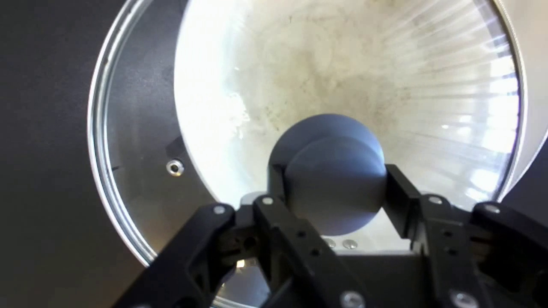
Q1. Roughly how much farther back than point [237, 258] is point [152, 35]?
[A] 0.036 metres [B] 0.143 metres [C] 0.072 metres
A1. B

Q2. Roughly how much farther back than point [439, 244] is point [94, 130]?
[A] 0.152 metres [B] 0.095 metres [C] 0.037 metres [D] 0.059 metres
A2. B

Q3. Roughly how much farther back than point [520, 293] is point [305, 34]?
[A] 0.135 metres [B] 0.207 metres
A3. A

Q4. What distance is point [65, 101] from the camera at?
[A] 0.161 metres [B] 0.272 metres
A4. B

Q5. Estimate the true distance between point [439, 244] and point [305, 34].
[A] 0.044 metres [B] 0.092 metres [C] 0.191 metres [D] 0.401 metres
A5. C

Q6. how far apart point [65, 101] and point [94, 130]
[A] 0.361 metres [B] 0.171 metres [C] 0.118 metres [D] 0.248 metres
A6. C

